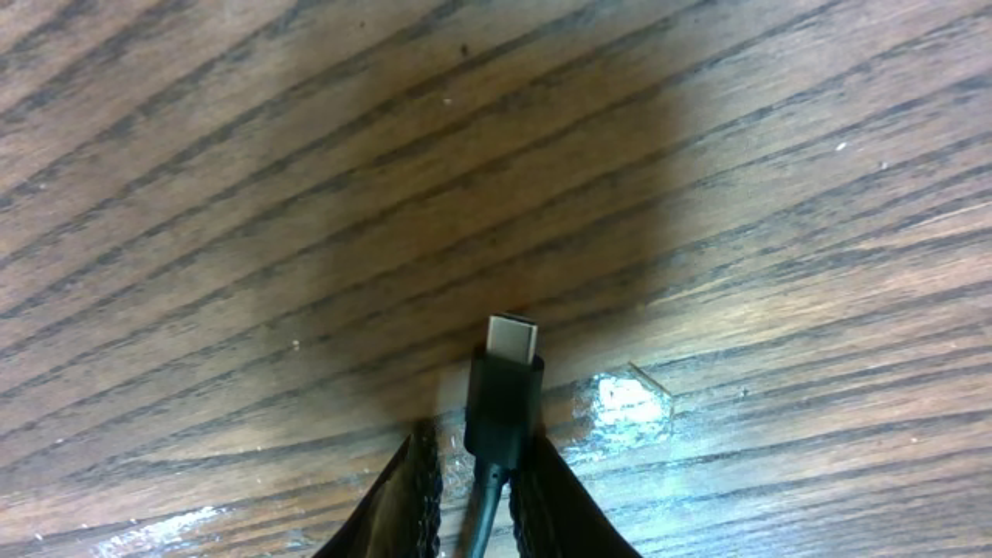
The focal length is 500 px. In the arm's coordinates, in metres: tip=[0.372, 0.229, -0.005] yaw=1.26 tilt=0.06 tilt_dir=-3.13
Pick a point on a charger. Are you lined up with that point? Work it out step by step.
Charger: at (506, 372)
Going straight down, the gripper lands at: (490, 461)
Gap right in the picture ≈ 0.002 m
Gap up in the picture ≈ 0.023 m
Picture right, in the arm's axes = (cos(yaw), sin(yaw)) = (cos(1.26), sin(1.26)) = (0.306, 0.952)
Picture up, in the arm's axes = (-sin(yaw), cos(yaw)) = (-0.952, 0.306)
Move = gap right × picture right + gap up × picture up = 0.002 × (0.306, 0.952) + 0.023 × (-0.952, 0.306) = (-0.021, 0.009) m
Goal = tip + move = (0.372, 0.229) + (-0.021, 0.009) = (0.351, 0.238) m
Distance to move = √((-0.021)² + 0.009²) = 0.023 m
Lined up (within 0.02 m)? 0.023 ≥ 0.02, so no
